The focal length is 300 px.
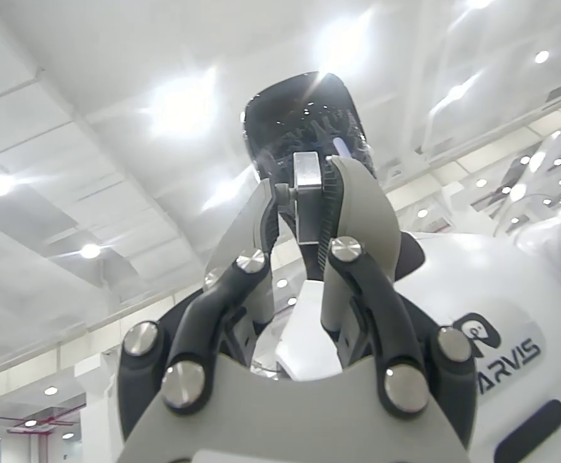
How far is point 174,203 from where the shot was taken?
5.009 m

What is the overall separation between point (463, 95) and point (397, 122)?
1.202m

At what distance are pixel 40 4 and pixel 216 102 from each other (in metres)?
2.228

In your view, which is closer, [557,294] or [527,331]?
[527,331]

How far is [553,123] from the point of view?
504.4 cm

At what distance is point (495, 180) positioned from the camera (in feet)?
18.570

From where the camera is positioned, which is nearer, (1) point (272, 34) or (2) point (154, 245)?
(1) point (272, 34)

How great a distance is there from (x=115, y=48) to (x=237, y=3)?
5.184ft

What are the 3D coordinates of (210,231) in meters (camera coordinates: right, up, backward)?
(-1.228, 0.006, -5.691)

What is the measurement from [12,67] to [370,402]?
15.709 ft

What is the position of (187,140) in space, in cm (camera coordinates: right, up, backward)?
(-130.4, 130.0, -423.3)

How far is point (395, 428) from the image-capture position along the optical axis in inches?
2.31

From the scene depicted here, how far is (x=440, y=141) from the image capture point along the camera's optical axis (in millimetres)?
5468

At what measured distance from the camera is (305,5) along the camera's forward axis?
10.701 feet

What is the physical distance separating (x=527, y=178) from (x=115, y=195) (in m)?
7.352

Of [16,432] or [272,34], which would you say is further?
[16,432]

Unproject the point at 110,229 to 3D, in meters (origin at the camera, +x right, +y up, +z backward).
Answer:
(-2.730, 0.023, -4.962)

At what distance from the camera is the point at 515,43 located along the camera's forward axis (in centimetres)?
405.5

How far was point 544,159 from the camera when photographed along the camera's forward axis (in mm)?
5311

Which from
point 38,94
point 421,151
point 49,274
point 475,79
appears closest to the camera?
point 38,94

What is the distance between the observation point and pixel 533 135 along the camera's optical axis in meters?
5.151

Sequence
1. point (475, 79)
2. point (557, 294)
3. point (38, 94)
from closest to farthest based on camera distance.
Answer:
1. point (557, 294)
2. point (38, 94)
3. point (475, 79)

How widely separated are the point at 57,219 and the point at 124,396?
5735 mm
